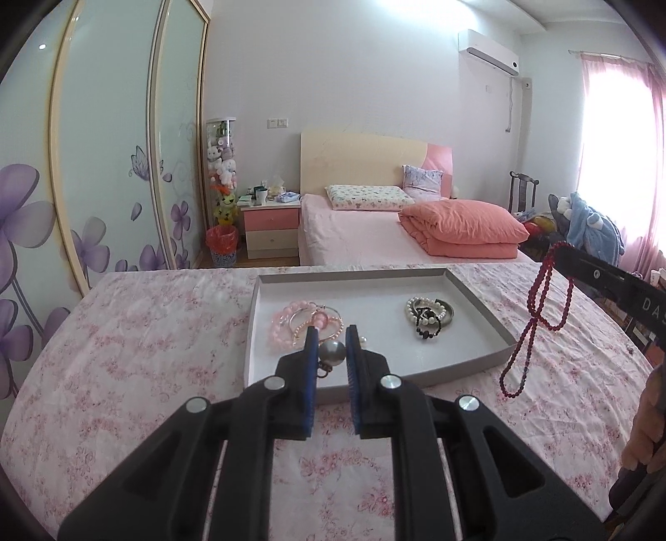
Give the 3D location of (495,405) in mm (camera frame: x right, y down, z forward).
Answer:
(185, 152, 216)

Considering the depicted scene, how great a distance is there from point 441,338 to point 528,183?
2871mm

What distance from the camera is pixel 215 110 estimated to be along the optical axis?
170.8 centimetres

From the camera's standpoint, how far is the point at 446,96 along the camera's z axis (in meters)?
1.93

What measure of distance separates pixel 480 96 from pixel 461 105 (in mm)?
334

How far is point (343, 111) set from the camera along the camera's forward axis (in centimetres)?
192.2

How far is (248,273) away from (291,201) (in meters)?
1.64

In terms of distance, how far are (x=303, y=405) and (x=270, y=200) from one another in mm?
2061

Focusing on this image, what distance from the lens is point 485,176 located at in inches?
94.98

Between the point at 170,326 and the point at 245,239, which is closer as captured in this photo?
the point at 170,326

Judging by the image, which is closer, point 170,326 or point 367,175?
point 170,326

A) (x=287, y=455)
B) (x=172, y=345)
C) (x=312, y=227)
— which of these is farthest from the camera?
(x=312, y=227)

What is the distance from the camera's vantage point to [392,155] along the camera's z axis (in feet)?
6.92

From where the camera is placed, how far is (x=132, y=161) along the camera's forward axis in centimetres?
91.2

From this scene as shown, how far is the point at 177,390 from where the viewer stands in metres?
0.22

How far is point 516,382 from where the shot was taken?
240 mm

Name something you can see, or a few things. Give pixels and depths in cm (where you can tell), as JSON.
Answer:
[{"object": "red bead necklace", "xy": [537, 316]}, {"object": "grey cardboard tray", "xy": [479, 303], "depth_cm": 34.2}, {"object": "smooth grey pearl earring", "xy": [332, 352], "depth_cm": 11.4}, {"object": "pink bead bracelets", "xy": [291, 325]}]

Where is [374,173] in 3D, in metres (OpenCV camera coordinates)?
(0.378, -0.879, 2.158)
